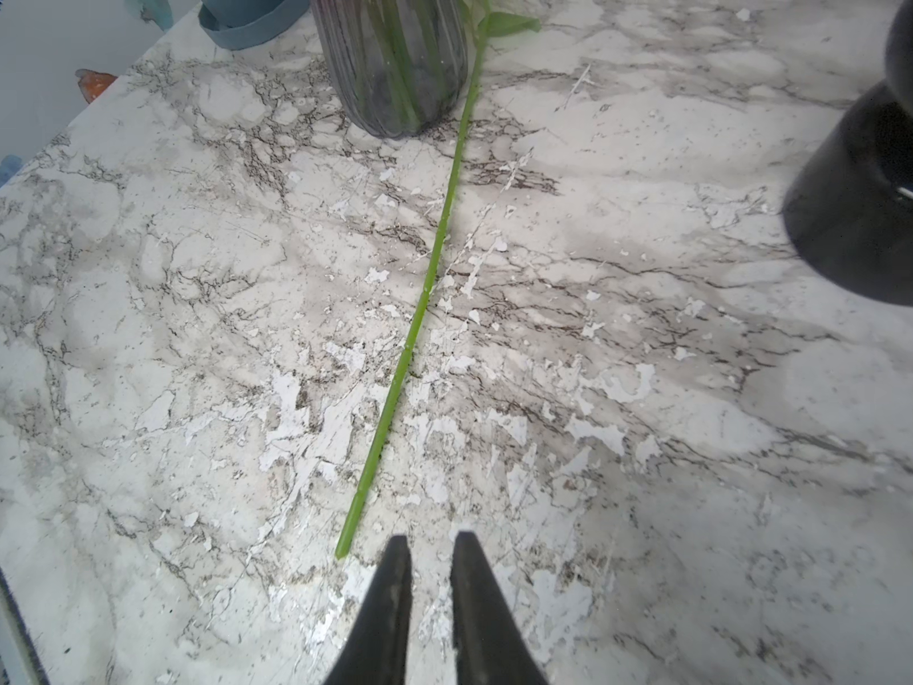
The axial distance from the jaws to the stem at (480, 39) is 32.1cm.
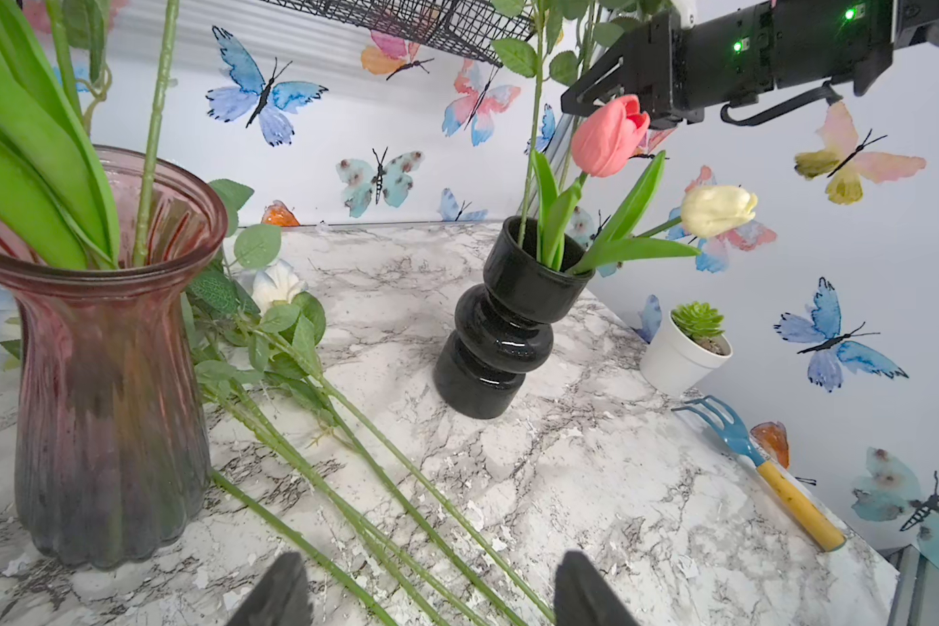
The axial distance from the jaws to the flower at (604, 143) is 21.2cm.
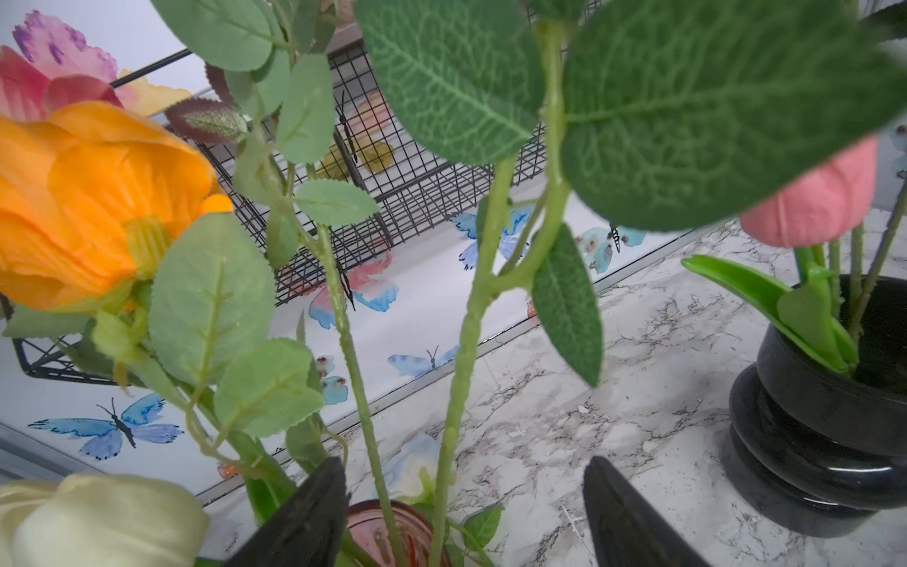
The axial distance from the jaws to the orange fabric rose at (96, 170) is 4.3cm.
